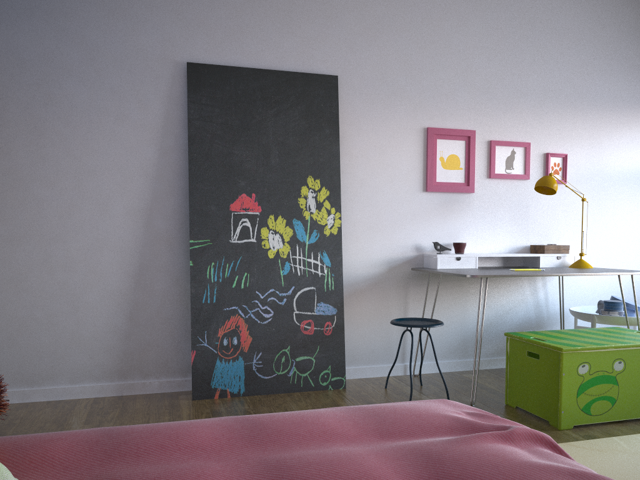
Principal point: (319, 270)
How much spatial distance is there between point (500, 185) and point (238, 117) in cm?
194

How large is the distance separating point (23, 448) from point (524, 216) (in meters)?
3.66

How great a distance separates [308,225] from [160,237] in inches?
35.9

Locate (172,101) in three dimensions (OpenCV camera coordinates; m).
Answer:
(-0.89, -1.02, 3.35)

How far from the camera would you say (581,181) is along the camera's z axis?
4215mm

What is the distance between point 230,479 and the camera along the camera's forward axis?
112 centimetres

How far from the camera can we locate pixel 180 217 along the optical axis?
3400 millimetres

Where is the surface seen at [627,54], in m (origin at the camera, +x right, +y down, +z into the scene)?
(2.37, -1.66, 4.27)

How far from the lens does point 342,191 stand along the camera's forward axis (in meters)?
3.68

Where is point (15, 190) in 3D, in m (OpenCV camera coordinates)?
(-1.72, -0.45, 3.14)

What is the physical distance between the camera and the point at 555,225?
417cm

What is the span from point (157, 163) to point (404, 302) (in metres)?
1.87

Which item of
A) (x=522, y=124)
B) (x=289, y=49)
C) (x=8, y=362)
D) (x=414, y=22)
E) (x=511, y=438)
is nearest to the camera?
(x=511, y=438)

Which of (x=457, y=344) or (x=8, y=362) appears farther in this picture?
(x=457, y=344)

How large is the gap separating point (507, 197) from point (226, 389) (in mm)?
2410

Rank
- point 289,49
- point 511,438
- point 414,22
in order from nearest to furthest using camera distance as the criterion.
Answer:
point 511,438
point 289,49
point 414,22

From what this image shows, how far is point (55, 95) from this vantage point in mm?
3168

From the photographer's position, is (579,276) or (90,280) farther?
(579,276)

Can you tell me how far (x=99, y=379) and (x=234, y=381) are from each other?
0.81m

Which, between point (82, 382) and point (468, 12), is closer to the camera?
point (82, 382)

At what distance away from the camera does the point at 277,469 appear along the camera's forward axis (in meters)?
1.16

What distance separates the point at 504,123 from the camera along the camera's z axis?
4.00m

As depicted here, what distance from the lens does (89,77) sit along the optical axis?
3.21m
